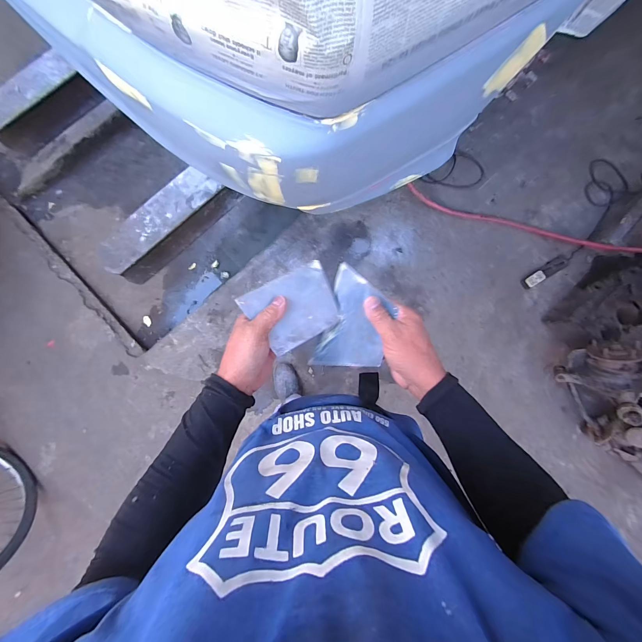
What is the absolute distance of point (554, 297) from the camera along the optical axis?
1.370 meters

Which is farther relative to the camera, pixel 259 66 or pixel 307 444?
pixel 259 66

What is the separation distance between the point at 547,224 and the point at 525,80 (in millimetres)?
735

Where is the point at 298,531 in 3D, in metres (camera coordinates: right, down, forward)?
(-0.015, 0.141, 0.205)

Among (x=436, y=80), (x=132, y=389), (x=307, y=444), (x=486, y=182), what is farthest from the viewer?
(x=486, y=182)

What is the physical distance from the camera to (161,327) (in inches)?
56.96

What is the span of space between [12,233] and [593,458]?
2787 mm

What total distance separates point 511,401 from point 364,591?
1.461m

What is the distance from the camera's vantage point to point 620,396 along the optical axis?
1032 millimetres

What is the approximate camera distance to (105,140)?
1557 millimetres

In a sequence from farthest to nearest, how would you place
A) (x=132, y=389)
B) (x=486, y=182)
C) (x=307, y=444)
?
1. (x=486, y=182)
2. (x=132, y=389)
3. (x=307, y=444)

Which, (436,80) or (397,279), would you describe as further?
(397,279)

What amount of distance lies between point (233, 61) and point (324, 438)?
421mm

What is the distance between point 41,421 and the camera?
1319 millimetres

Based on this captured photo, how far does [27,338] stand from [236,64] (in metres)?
1.651

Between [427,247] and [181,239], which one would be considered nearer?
[181,239]

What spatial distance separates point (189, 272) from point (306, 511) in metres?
1.439

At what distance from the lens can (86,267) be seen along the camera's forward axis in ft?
4.796

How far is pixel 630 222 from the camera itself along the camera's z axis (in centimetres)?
127.8

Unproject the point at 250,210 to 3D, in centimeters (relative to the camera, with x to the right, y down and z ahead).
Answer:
(-34.6, -54.4, 150.6)

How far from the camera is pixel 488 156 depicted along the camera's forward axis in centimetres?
150.2

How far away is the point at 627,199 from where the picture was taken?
1.418 meters

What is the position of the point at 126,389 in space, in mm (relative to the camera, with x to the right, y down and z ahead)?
(-839, 295, 1320)
